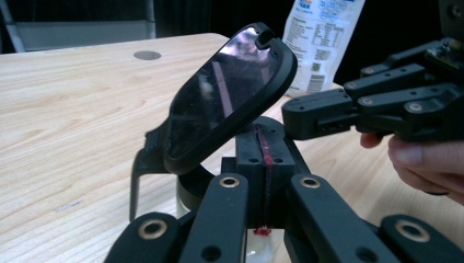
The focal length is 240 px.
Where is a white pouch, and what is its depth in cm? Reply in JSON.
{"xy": [323, 19], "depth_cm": 32.2}
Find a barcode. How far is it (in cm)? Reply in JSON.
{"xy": [316, 80], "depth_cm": 36.8}
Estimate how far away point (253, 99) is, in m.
0.10
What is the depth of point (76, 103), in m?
0.30
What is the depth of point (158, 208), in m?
0.20
